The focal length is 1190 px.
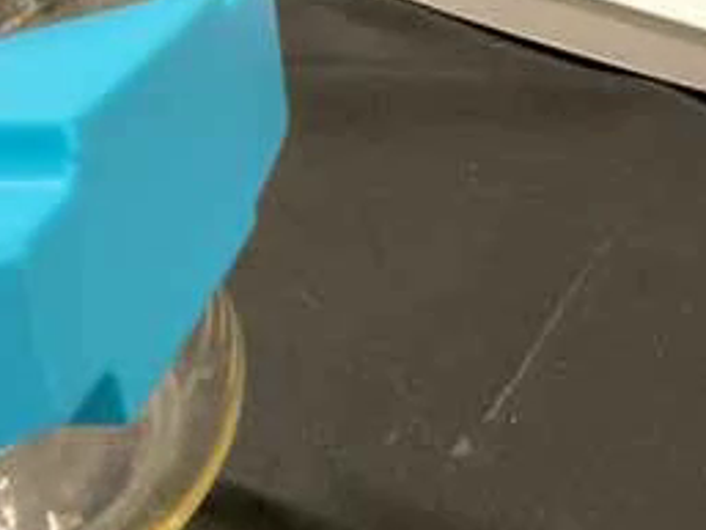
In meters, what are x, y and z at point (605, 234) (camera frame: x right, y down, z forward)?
(0.078, -0.009, 0.366)

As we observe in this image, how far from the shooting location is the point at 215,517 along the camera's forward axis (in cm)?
29.0

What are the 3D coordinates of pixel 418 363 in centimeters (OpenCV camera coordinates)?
(1.8, 2.7, 32.5)

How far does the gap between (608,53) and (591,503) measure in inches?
7.39

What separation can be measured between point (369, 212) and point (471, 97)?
0.070 m

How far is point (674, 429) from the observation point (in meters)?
0.317

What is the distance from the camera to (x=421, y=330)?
333 mm

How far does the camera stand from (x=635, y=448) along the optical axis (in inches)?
12.26

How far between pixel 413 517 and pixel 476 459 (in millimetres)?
23

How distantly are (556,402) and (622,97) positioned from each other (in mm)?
142

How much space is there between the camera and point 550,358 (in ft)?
1.081

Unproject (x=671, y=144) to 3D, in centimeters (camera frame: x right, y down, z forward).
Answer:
(10.9, -4.1, 39.9)

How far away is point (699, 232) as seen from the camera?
0.370 m

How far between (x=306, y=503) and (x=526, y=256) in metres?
0.106

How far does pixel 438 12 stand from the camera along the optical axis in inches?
17.29

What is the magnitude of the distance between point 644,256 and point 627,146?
0.171 ft

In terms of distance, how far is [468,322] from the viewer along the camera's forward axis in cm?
33.7

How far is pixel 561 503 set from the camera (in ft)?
0.979
